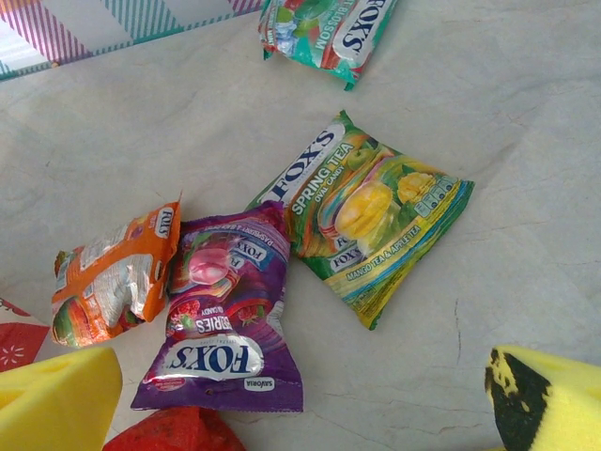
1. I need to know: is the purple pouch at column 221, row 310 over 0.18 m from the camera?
Yes
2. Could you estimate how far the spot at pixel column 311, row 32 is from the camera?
0.369 m
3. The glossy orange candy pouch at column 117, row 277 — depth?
0.309 m
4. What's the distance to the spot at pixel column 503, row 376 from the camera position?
0.086 m
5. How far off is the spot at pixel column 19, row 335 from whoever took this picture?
0.377 m
